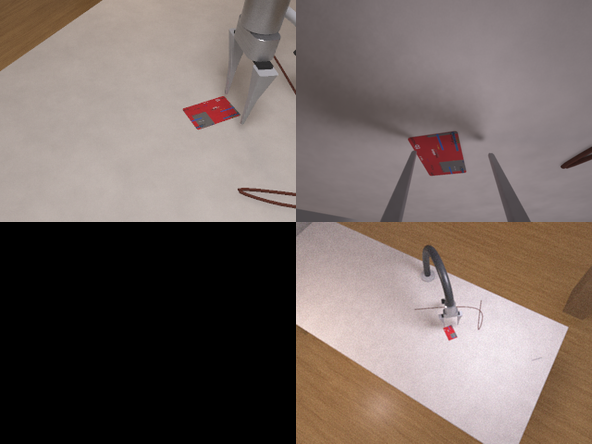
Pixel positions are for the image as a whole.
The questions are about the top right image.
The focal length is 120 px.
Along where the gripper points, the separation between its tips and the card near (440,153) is 1.6 centimetres.
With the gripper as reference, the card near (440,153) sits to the left.
